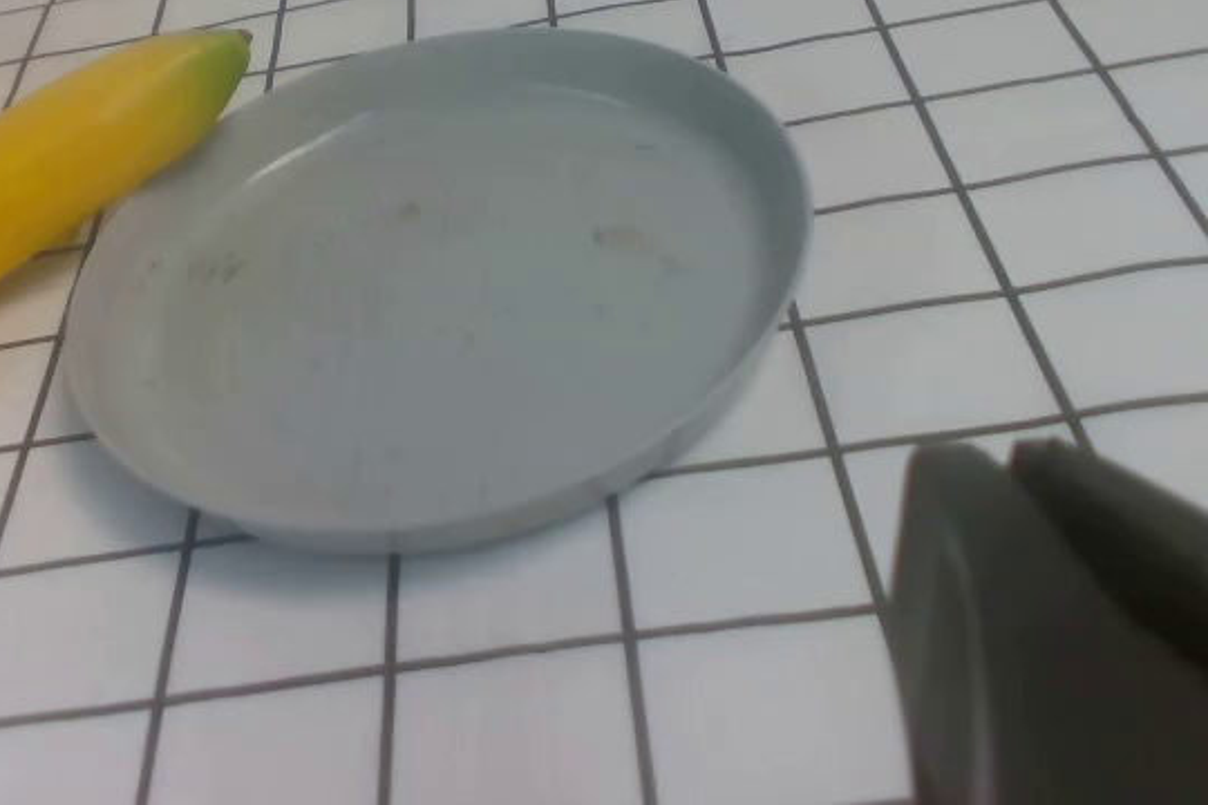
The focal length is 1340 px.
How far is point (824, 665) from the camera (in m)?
0.25
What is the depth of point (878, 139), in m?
0.36
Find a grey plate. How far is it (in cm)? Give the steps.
Location: (470, 273)
Endpoints: (70, 381), (808, 208)
Apparent span = √((808 − 70)² + (381 − 208)²) = 758 px
True span ≈ 17.8 cm
Distance = focal length × true span ÷ apparent span = 1340 × 17.8 ÷ 758 = 31.5 cm
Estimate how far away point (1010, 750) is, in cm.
7.5
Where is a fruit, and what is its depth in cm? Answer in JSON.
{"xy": [106, 124], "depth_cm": 36.6}
